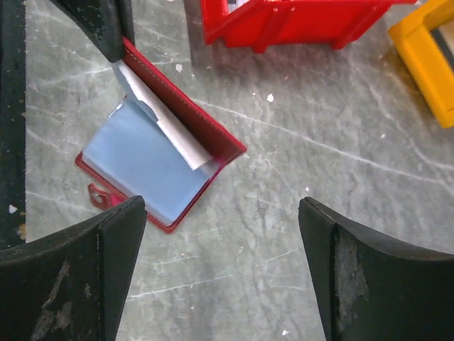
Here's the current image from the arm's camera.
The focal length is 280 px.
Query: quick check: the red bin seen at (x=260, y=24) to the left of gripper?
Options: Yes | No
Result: No
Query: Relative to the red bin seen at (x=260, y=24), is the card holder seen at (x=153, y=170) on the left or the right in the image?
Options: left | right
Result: left
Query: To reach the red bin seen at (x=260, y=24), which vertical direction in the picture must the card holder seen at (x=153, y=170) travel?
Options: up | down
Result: up
